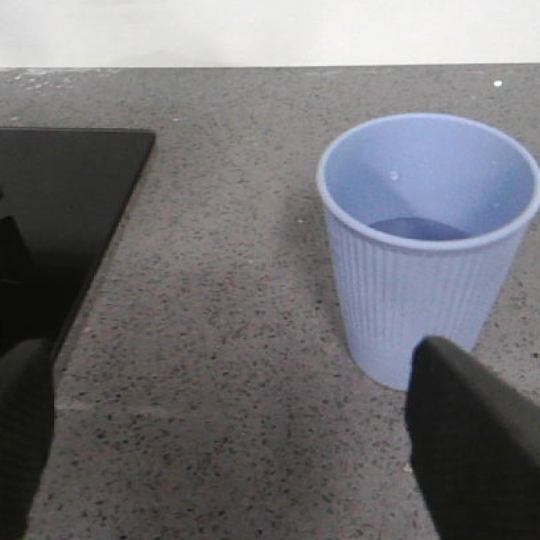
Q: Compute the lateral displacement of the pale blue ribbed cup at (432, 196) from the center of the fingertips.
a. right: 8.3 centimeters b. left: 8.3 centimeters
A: a
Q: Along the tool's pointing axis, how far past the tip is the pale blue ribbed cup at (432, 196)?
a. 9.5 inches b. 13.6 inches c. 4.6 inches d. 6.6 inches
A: d
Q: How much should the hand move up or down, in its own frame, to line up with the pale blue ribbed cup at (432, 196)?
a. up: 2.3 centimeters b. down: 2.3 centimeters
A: b
